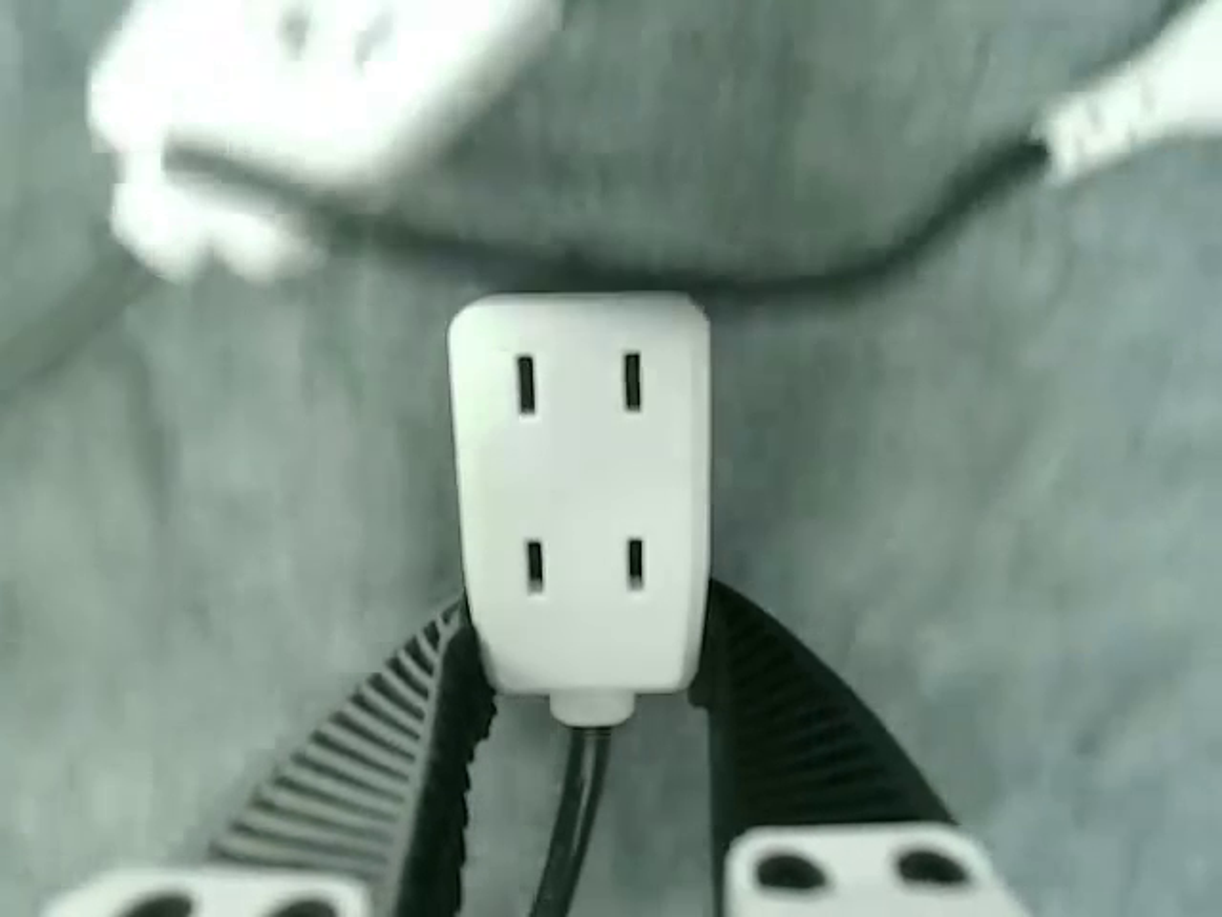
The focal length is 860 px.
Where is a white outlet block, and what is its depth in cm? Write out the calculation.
Position in the image: (581, 488)
Opposite edges: (578, 295), (588, 694)
Span in the image = √((588 - 578)² + (694 - 295)²) = 399 px
True span ≈ 4.9 cm
Distance from the camera = focal length · true span / span in the image = 860 · 4.9 / 399 = 10.6 cm
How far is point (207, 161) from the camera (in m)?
0.093
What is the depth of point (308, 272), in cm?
11.0
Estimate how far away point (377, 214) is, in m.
0.110
